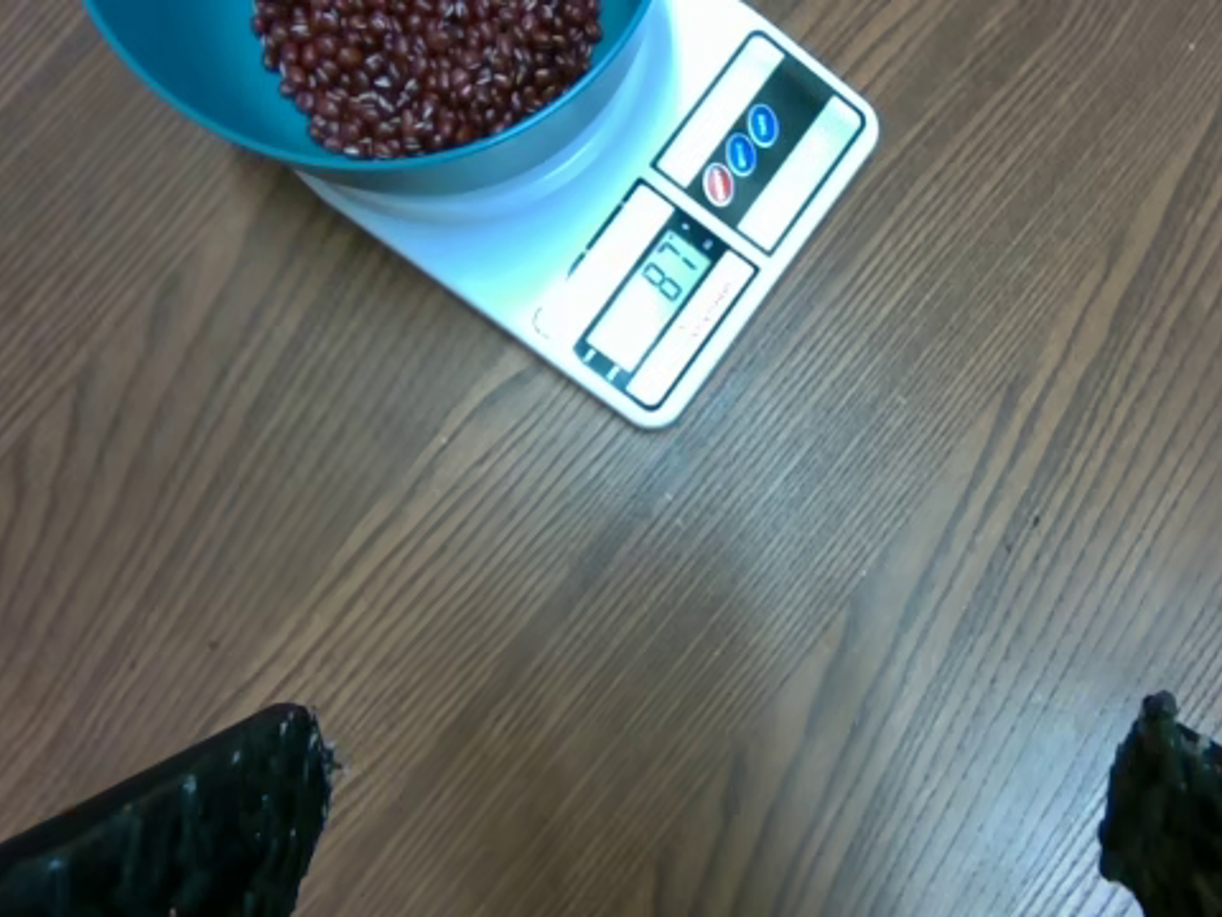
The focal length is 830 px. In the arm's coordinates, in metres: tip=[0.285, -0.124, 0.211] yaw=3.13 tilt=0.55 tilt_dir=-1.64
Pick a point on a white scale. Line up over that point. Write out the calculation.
White scale: pixel (622, 250)
Where the gripper would land: (705, 605)
Gap right in the image: about -0.031 m
Gap up in the image: about 0.128 m
Image right, in the arm's axes = (cos(yaw), sin(yaw)) = (cos(3.13), sin(3.13)) = (-1.000, 0.012)
Image up, in the arm's axes = (-sin(yaw), cos(yaw)) = (-0.012, -1.000)
Move = gap right * image right + gap up * image up = -0.031 * (-1.000, 0.012) + 0.128 * (-0.012, -1.000) = (0.029, -0.128) m
Goal = tip + move = (0.285, -0.124) + (0.029, -0.128) = (0.314, -0.252) m
Length of the move = sqrt(0.029^2 + (-0.128)^2) = 0.131 m
Lined up already (within 0.02 m)? 0.131 >= 0.02, so no
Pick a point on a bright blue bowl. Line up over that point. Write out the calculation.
Bright blue bowl: pixel (187, 42)
Where the gripper would land: (705, 605)
Gap right in the image: about -0.156 m
Gap up in the image: about 0.168 m
Image right, in the arm's axes = (cos(yaw), sin(yaw)) = (cos(3.13), sin(3.13)) = (-1.000, 0.012)
Image up, in the arm's axes = (-sin(yaw), cos(yaw)) = (-0.012, -1.000)
Move = gap right * image right + gap up * image up = -0.156 * (-1.000, 0.012) + 0.168 * (-0.012, -1.000) = (0.154, -0.170) m
Goal = tip + move = (0.285, -0.124) + (0.154, -0.170) = (0.439, -0.294) m
Length of the move = sqrt(0.154^2 + (-0.170)^2) = 0.229 m
Lined up already (within 0.02 m)? 0.229 >= 0.02, so no
